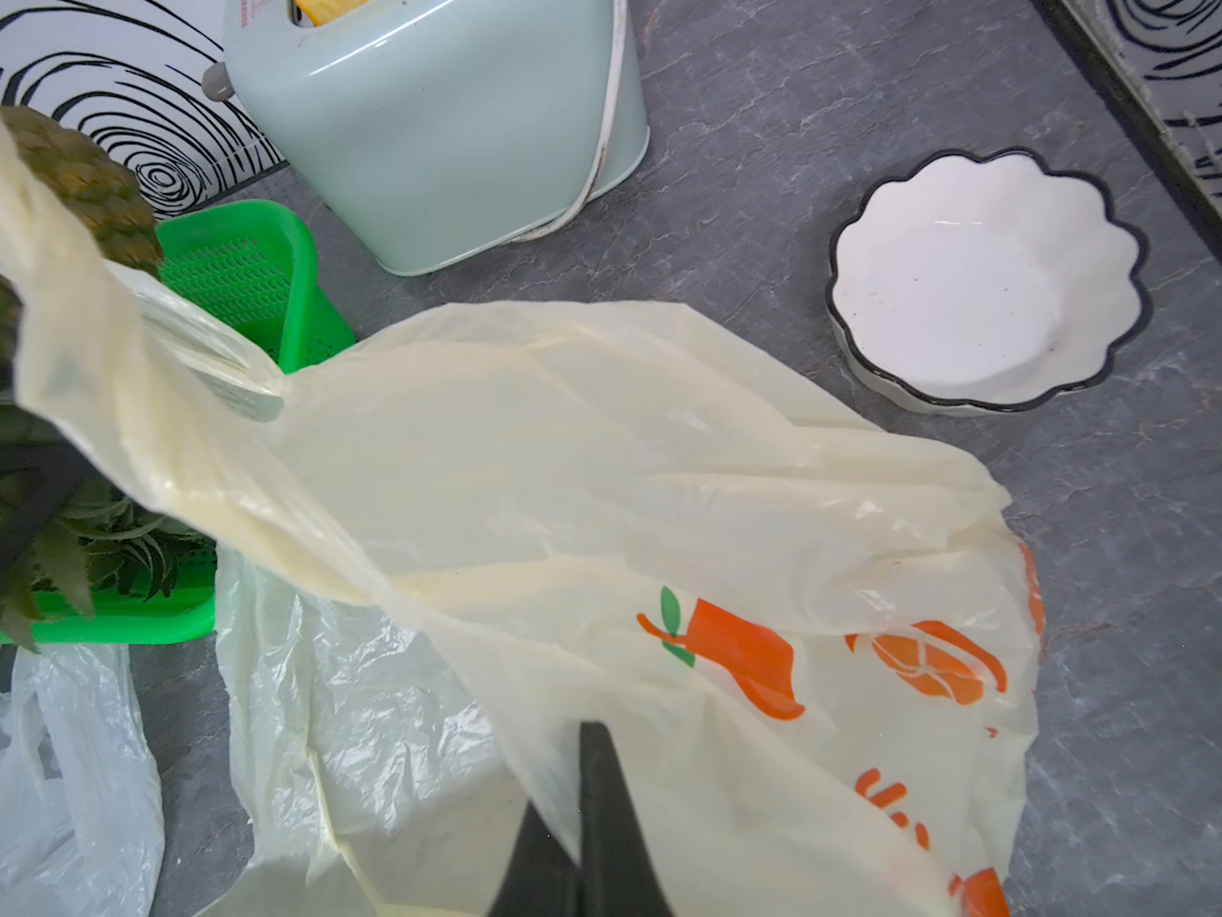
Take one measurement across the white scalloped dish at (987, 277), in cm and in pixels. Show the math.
Real size ≈ 13.1 cm
Edges: (978, 160), (995, 411)
Apparent size = √((995 − 978)² + (411 − 160)²) = 252 px
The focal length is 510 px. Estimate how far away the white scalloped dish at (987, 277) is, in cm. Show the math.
Depth = focal length × real size ÷ apparent size = 510 × 13.1 ÷ 252 = 26.5 cm
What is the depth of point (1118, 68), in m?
0.355
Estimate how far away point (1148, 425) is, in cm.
26.5
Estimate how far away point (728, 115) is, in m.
0.380
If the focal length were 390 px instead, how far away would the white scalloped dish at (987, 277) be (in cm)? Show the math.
Depth = focal length × real size ÷ apparent size = 390 × 13.1 ÷ 252 = 20.3 cm
